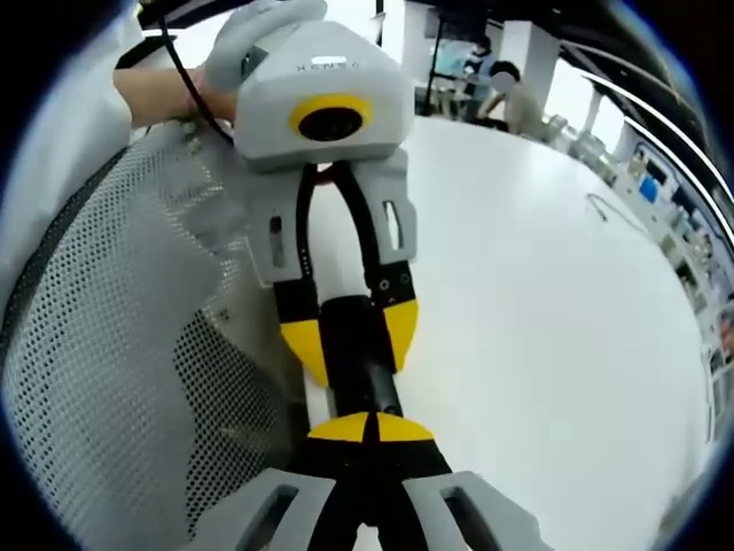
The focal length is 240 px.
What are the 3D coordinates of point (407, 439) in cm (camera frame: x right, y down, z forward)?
(1.4, 5.3, 7.7)

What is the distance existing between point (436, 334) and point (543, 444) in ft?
0.41

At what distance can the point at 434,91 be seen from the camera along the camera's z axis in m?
1.45

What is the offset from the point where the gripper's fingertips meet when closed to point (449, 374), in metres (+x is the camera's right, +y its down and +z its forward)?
(0.044, -0.001, 0.026)

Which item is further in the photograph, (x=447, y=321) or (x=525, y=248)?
(x=525, y=248)

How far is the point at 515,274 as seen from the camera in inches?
8.26

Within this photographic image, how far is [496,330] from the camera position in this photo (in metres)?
0.17

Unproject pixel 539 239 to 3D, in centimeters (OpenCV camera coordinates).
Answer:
(21.9, -7.2, 24.8)

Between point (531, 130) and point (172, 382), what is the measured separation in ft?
7.73

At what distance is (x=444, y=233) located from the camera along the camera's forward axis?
23.7cm

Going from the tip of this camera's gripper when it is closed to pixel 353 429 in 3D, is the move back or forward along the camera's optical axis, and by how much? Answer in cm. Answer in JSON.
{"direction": "back", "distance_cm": 4.3}

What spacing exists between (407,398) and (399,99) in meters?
0.16

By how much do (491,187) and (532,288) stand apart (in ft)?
0.64

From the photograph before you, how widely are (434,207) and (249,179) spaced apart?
0.711ft

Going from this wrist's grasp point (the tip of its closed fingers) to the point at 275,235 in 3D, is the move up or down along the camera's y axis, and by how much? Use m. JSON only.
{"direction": "up", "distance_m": 0.085}

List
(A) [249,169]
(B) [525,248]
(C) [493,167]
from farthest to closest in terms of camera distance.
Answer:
(C) [493,167]
(B) [525,248]
(A) [249,169]

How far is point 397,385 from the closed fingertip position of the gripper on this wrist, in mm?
24

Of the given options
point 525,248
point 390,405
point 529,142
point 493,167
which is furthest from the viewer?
point 529,142

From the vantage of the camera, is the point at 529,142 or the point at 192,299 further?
the point at 529,142

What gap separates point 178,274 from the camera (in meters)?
0.16

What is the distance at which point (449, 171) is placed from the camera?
0.33 meters

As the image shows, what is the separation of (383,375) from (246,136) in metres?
0.14

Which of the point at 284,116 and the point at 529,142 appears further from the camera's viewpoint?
the point at 529,142

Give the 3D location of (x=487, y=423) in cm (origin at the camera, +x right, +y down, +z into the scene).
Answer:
(8.1, 8.6, 13.3)

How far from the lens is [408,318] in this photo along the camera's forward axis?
0.430 feet

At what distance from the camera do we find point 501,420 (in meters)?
0.13

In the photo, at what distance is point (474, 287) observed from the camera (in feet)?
0.65
